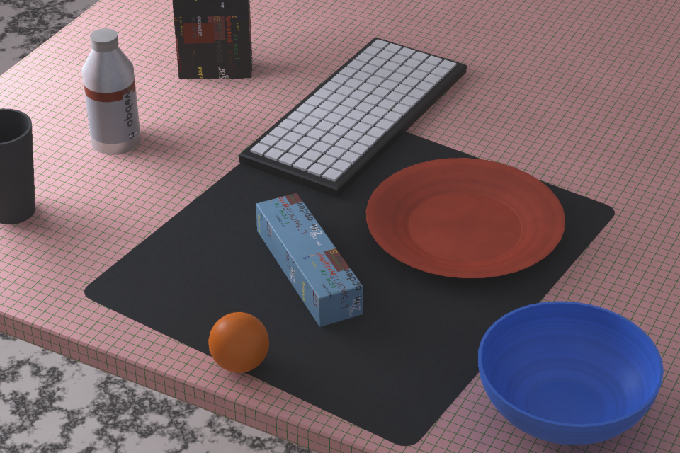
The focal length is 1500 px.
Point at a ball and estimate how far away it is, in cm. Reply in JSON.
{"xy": [239, 342], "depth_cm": 138.4}
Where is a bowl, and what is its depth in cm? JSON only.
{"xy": [569, 371], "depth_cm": 141.1}
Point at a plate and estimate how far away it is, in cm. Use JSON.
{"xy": [465, 218], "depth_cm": 160.2}
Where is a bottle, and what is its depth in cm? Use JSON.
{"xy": [110, 95], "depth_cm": 165.9}
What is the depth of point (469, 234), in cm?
158.0
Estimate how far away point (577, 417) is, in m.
1.366
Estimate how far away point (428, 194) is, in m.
1.633
